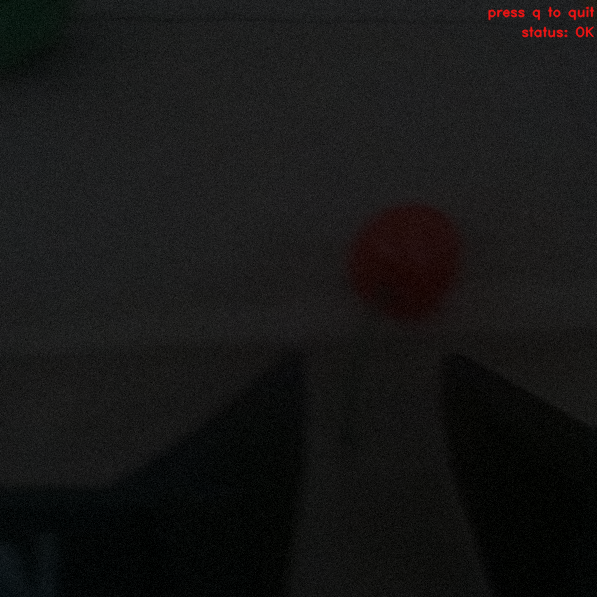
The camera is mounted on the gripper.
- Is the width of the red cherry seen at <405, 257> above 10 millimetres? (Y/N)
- Y.
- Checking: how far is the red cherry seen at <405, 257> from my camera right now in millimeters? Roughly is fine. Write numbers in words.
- One hundred seventeen millimetres.
